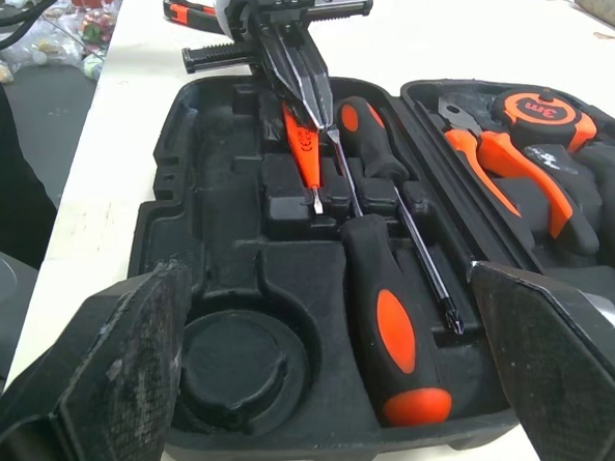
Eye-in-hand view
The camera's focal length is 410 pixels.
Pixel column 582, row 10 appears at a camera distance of 26.1 inches.
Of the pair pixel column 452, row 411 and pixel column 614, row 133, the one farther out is pixel column 614, row 133.
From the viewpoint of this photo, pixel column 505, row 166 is 9.6 inches away.
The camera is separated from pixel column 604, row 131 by 10.9 inches.
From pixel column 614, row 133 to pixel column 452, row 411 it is 9.5 inches.
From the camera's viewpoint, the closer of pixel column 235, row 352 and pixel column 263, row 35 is pixel column 235, row 352.
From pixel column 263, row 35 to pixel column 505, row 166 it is 6.4 inches.
